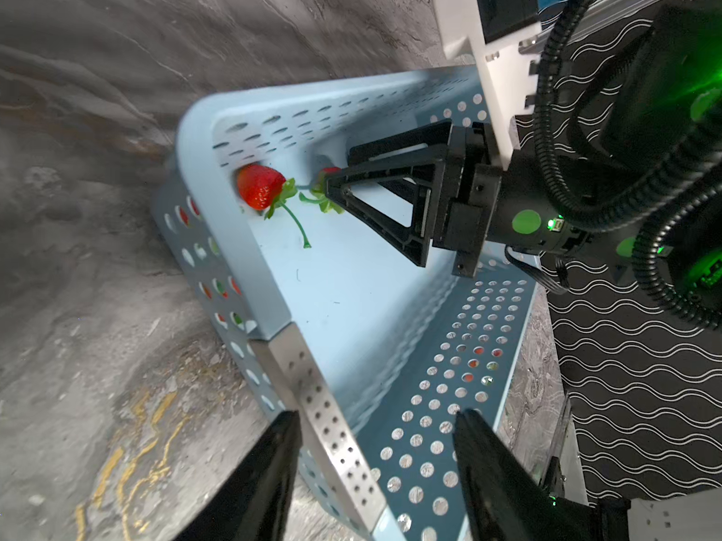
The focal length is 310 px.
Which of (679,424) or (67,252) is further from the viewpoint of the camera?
(679,424)

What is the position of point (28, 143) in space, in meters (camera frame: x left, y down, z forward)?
(0.123, -0.045, 0.121)

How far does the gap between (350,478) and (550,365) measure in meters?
0.68

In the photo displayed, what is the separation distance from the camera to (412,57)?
13.14 inches

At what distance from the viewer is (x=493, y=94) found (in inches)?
6.17

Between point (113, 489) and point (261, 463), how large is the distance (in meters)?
0.10

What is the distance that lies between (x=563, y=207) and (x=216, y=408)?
196 mm

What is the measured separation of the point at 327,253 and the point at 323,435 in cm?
13.3

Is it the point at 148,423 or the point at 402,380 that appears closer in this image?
the point at 148,423

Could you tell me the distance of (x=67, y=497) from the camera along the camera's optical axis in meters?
0.12

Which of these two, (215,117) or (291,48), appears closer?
(215,117)

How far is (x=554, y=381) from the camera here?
0.65m

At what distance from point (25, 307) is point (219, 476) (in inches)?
4.10

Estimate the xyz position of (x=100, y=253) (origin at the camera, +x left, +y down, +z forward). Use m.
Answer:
(0.106, -0.007, 0.134)

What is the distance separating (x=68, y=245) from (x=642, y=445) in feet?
3.14

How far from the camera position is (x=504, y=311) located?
0.28m

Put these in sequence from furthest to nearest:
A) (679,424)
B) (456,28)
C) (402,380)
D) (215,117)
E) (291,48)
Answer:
(679,424)
(402,380)
(291,48)
(456,28)
(215,117)

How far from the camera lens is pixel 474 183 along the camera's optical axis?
0.17m

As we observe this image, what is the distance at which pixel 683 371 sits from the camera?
0.57 m

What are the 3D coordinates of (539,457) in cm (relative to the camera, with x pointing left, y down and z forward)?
(-30.7, 29.9, 52.3)

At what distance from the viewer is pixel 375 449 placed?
21.7 cm

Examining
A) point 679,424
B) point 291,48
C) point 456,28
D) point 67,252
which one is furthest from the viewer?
point 679,424

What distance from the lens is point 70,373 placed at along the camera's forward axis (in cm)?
12.6
